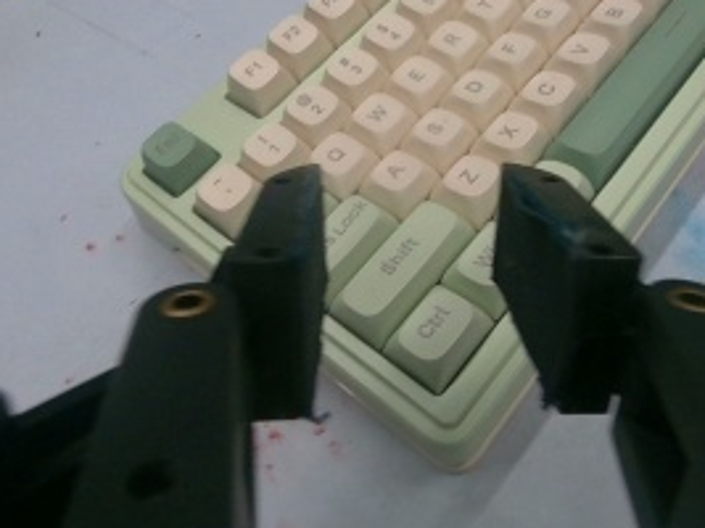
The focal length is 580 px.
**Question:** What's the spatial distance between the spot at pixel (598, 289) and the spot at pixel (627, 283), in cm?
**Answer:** I get 0.4cm.

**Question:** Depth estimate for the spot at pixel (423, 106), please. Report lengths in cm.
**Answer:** Its depth is about 17.5cm.

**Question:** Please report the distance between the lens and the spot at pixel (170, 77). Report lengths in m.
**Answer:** 0.264m or so.

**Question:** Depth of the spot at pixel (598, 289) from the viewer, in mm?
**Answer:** Maybe 79mm.

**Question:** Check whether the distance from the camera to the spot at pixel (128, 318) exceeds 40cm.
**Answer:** no

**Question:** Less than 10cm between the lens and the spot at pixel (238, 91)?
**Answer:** no

